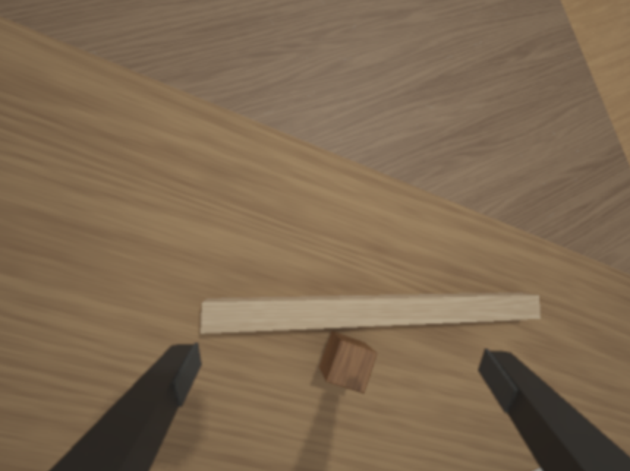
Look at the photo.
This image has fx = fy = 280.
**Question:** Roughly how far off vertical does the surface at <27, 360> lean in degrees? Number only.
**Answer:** 90

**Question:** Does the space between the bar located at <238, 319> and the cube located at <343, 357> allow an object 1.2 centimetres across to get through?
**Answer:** No

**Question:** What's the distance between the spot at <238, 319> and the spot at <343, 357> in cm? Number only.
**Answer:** 6.9

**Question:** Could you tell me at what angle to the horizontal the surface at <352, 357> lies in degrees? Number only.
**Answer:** 0

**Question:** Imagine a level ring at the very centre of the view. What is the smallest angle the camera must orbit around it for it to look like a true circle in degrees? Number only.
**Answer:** 12

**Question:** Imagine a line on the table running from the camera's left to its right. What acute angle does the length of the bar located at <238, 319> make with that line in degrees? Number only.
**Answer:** 1

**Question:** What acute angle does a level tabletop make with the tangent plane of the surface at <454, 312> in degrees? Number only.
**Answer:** 0

